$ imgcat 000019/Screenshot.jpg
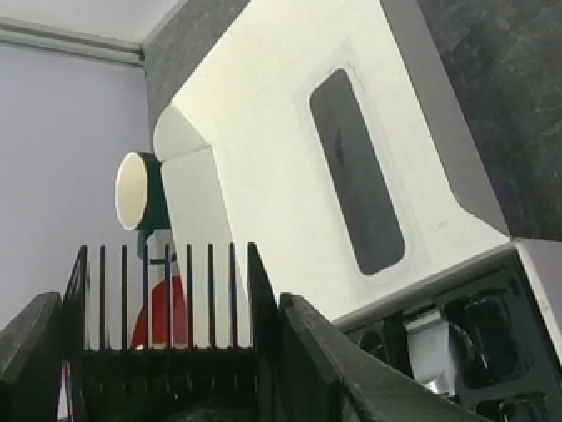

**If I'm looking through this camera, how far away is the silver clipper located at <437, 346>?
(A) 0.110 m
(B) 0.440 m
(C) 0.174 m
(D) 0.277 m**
B

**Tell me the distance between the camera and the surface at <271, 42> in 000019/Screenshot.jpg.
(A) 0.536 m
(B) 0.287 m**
A

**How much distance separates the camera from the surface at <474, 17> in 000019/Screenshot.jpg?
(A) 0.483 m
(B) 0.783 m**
A

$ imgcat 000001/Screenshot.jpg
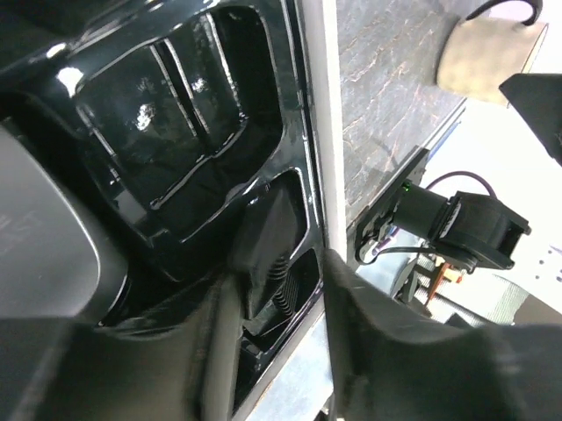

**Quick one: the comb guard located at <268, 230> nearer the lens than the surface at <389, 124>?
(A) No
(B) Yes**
B

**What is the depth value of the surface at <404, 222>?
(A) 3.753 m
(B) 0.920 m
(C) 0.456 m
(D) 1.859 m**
C

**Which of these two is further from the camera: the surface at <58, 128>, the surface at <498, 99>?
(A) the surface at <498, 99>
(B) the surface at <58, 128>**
A

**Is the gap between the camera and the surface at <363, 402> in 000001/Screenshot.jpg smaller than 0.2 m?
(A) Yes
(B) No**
A

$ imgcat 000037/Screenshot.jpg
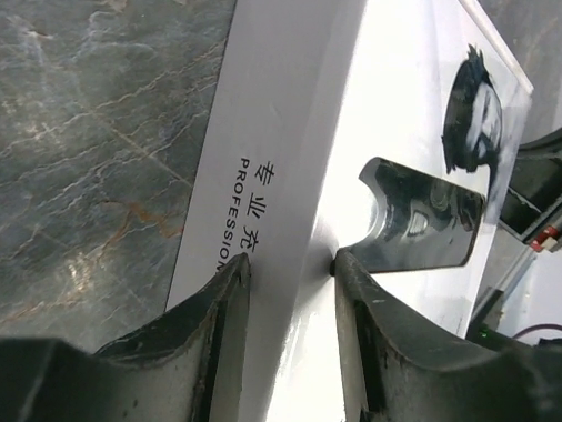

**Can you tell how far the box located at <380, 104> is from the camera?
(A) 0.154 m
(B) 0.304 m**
A

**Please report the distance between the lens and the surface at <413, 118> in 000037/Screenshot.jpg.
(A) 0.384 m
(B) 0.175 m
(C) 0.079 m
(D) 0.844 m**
B

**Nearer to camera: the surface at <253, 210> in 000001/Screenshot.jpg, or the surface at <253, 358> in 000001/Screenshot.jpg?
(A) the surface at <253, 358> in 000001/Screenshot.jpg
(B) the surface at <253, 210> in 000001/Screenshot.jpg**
B

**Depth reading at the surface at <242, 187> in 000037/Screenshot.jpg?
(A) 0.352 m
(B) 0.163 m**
B

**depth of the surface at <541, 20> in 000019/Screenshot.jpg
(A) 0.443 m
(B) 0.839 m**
A

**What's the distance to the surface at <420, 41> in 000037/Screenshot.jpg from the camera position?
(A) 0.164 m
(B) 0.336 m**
A

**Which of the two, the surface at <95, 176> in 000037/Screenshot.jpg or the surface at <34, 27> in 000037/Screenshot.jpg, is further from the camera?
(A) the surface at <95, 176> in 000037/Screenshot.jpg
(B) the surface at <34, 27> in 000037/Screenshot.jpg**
A

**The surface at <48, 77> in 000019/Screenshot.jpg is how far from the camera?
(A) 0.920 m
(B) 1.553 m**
A

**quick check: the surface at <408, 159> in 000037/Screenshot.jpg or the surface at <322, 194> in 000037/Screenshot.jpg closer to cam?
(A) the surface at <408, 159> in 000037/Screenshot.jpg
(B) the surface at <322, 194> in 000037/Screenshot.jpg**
B

